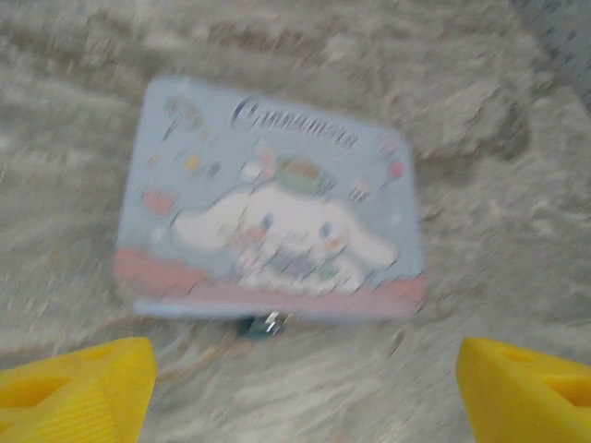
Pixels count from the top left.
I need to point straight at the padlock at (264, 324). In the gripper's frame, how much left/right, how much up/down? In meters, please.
Move the gripper 0.024 m to the left and 0.100 m down.
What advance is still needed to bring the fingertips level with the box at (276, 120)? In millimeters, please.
Around 156 mm forward.
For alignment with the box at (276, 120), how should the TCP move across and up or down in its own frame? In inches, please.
In the end effector's frame, pointing the fingers straight at the box at (276, 120) calls for a shift of 0.6 in to the left and 1.2 in up.
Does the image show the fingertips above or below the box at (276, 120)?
The fingertips appear below the box at (276, 120) in the image.
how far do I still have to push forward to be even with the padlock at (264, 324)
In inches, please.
About 4.8 in.
